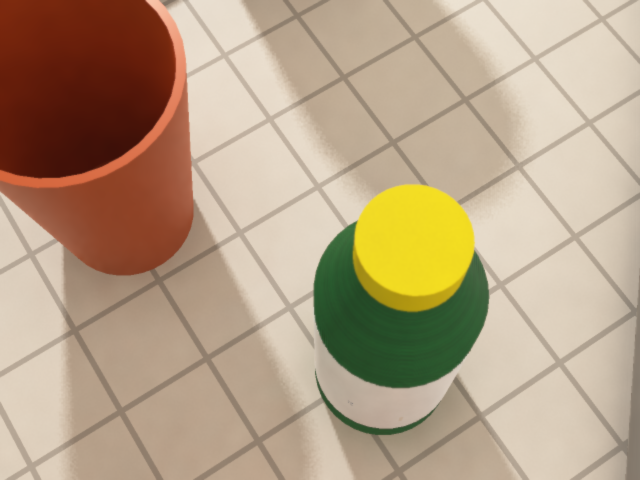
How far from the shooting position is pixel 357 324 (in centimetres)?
25.6

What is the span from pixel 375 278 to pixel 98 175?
9.2 centimetres

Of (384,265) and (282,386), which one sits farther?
(282,386)

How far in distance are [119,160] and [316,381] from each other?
13.0cm

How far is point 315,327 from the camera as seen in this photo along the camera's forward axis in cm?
28.9

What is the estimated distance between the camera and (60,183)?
270 mm

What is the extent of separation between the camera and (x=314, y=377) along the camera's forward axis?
0.362 metres

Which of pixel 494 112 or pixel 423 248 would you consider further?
pixel 494 112

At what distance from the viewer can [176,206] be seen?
339 mm

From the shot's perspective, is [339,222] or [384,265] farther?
[339,222]

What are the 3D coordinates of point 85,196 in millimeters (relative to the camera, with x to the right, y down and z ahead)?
(-70, -13, 281)

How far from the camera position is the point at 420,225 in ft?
0.774

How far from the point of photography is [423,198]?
239 millimetres

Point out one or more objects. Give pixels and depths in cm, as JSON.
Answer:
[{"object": "bottle", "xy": [397, 309], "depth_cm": 24.1}]

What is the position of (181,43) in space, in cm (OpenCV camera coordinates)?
(-4.2, -6.0, 28.7)

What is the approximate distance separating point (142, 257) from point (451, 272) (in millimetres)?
161

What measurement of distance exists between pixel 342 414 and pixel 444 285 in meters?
0.126

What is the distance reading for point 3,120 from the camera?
32.5 cm
